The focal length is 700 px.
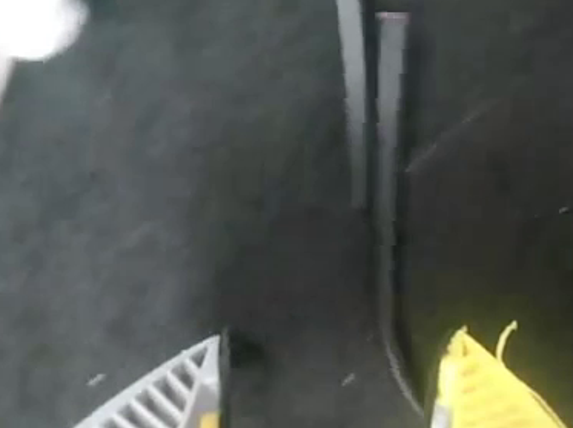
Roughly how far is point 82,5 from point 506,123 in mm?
65

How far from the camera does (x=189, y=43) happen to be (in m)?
0.105

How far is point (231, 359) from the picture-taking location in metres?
0.122

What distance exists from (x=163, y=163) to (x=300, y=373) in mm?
44

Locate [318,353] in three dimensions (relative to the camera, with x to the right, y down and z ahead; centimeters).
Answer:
(0.6, 2.5, 12.2)

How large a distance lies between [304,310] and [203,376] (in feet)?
0.071

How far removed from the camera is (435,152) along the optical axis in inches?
4.35

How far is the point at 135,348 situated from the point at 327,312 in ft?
0.111

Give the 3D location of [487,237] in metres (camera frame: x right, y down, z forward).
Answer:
(0.033, 0.004, 0.115)

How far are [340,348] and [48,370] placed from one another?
51 mm

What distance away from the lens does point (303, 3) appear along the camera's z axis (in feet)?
0.338

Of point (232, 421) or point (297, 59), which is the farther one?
point (232, 421)

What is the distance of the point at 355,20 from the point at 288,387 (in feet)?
0.208

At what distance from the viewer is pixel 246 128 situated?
10.9 centimetres

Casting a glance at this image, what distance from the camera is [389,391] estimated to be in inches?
4.90

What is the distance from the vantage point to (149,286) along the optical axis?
0.117m

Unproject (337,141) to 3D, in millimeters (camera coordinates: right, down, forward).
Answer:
(8, -11, 110)

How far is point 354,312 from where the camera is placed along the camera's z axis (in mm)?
119

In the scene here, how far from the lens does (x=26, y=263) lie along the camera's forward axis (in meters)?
0.115

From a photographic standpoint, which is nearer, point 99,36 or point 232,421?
point 99,36
